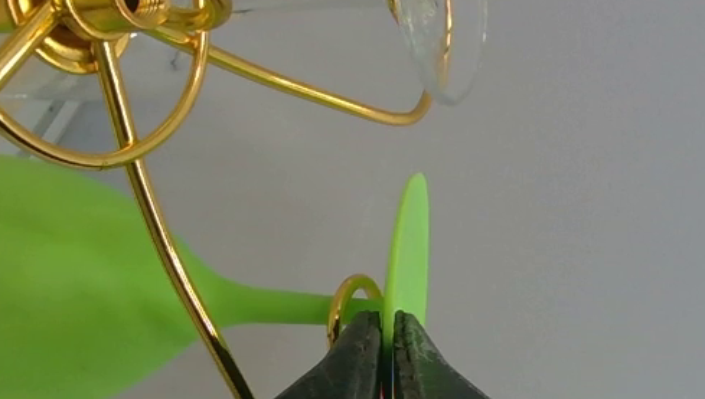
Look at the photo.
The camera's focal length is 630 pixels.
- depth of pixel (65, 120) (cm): 48.1
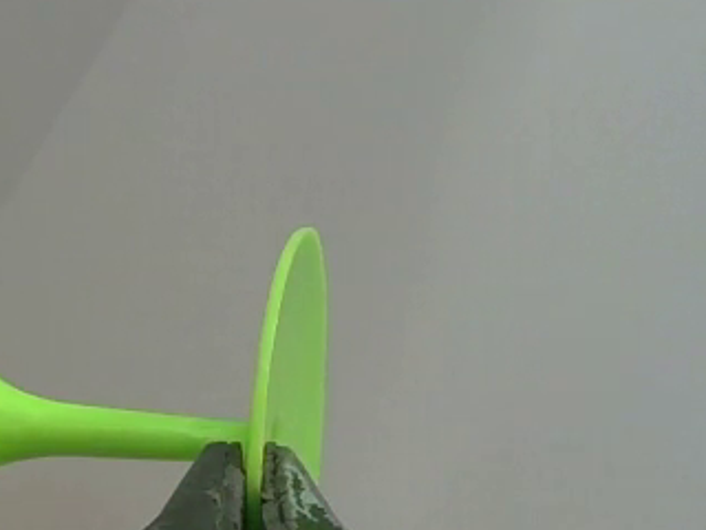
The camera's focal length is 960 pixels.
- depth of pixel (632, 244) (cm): 46.2
